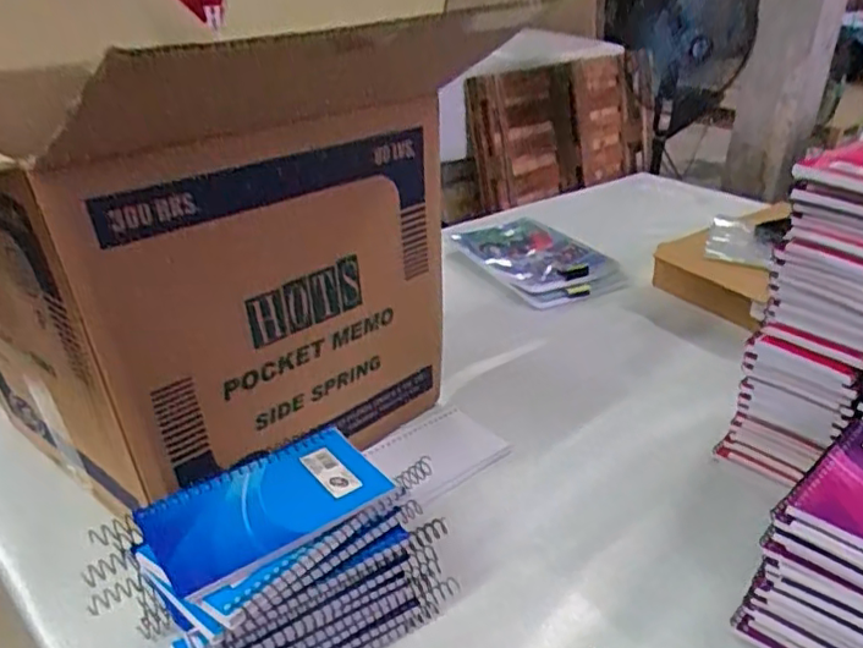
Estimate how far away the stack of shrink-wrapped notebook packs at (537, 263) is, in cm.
100.9
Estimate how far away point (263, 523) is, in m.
0.401
